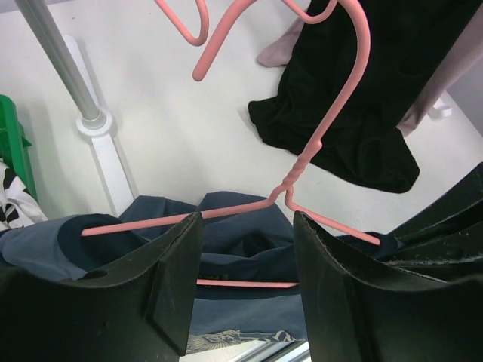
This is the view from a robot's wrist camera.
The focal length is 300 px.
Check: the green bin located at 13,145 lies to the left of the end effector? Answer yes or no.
yes
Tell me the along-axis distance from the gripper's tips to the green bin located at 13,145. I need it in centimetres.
20.7 centimetres
